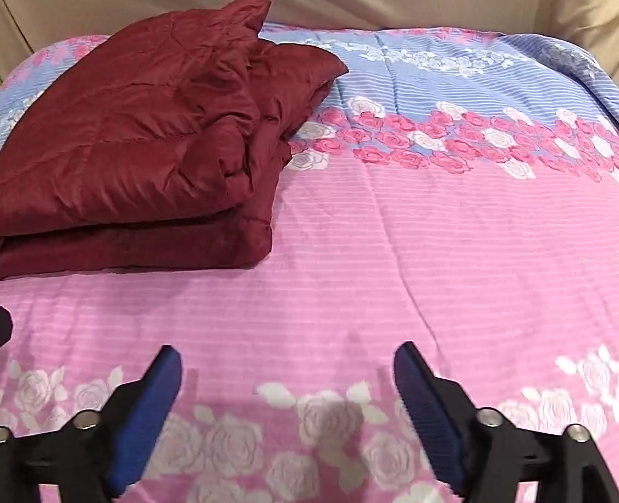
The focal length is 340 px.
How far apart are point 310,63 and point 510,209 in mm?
197

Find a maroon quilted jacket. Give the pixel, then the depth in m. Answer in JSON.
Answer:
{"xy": [144, 151], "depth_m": 0.151}

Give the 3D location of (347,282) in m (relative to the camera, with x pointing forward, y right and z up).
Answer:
(0.178, 0.020, -0.016)

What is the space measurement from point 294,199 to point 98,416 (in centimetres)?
18.7

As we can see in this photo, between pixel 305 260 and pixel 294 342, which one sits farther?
pixel 305 260

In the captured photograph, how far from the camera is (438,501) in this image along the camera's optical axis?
0.10 meters

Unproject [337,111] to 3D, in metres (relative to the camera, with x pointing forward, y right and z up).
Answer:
(0.331, 0.031, 0.146)

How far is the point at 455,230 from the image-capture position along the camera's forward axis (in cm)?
20.8

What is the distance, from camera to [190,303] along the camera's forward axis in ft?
0.55

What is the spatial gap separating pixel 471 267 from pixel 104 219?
0.670ft

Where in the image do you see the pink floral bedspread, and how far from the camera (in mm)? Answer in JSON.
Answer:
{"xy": [452, 251], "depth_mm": 194}

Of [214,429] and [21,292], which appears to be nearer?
[214,429]

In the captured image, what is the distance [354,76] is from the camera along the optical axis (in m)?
0.36

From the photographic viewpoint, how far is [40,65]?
379mm

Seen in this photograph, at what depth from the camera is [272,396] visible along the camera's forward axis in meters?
0.13

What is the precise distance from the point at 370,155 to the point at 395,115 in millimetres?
96

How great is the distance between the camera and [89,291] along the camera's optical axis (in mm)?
170

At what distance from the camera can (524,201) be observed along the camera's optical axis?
0.23 meters

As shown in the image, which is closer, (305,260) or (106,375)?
(106,375)
